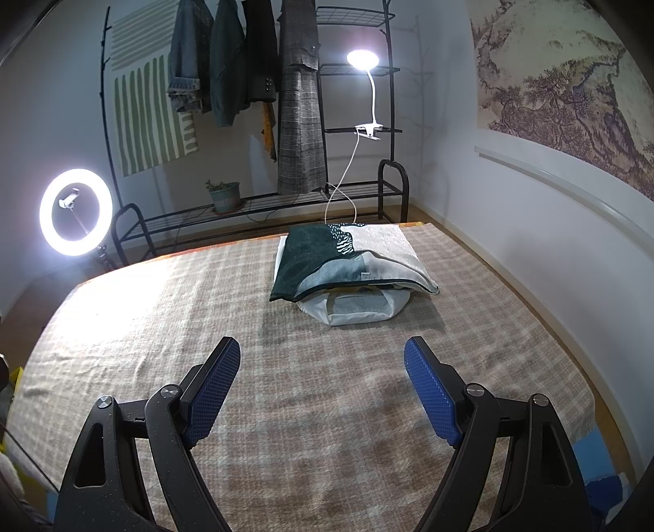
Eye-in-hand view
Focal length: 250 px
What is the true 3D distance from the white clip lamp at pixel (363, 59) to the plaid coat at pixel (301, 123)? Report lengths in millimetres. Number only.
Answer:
335
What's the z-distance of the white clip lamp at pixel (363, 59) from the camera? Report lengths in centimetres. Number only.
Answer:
63.1
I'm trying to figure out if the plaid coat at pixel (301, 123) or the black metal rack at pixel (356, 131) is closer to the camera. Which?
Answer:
plaid coat
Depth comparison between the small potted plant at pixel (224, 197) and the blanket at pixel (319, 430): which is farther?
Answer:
small potted plant
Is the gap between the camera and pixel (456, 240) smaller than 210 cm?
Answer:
Yes.
